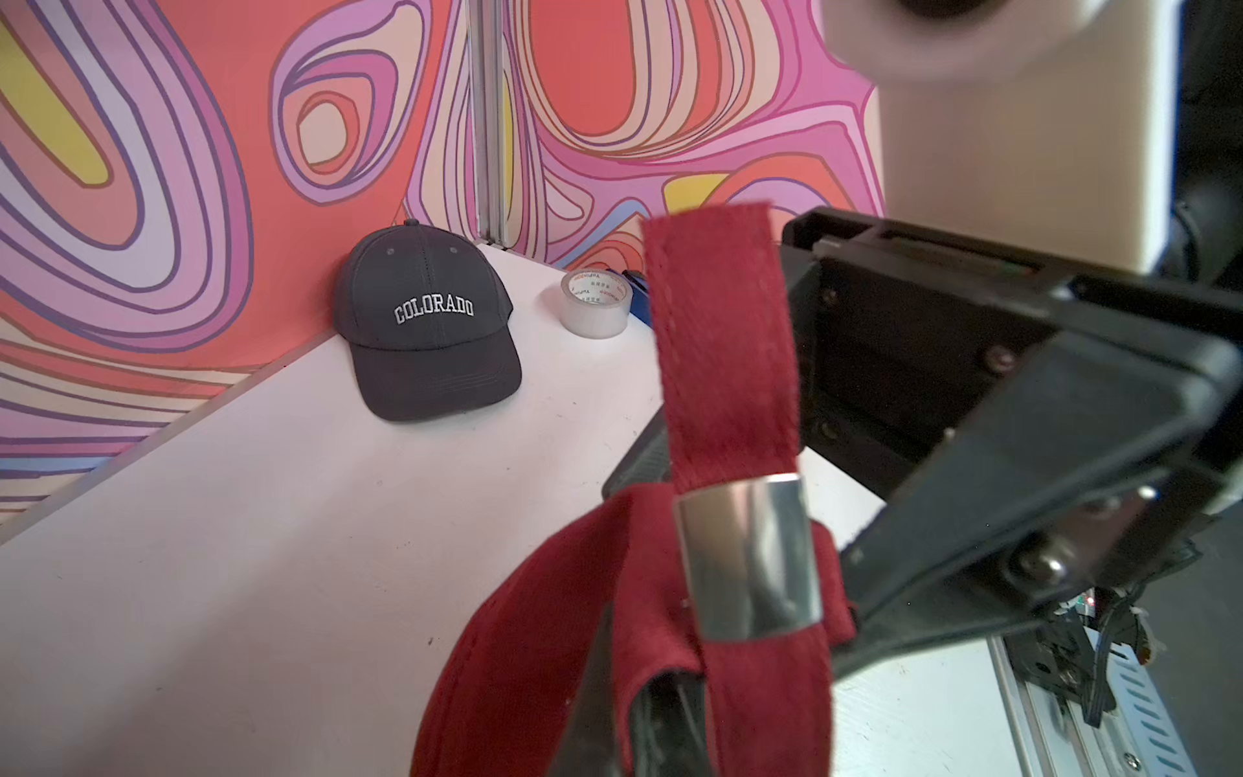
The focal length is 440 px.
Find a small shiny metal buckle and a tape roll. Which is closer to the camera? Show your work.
Small shiny metal buckle: pixel (744, 532), depth ≈ 6.4 cm
Tape roll: pixel (593, 292), depth ≈ 60.9 cm
Compare the depths: 6.4 < 60.9
Closer to the camera: small shiny metal buckle
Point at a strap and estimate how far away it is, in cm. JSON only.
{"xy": [718, 284], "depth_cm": 6.3}
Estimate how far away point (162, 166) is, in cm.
35.3
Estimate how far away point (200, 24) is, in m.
0.349
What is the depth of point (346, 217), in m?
0.521
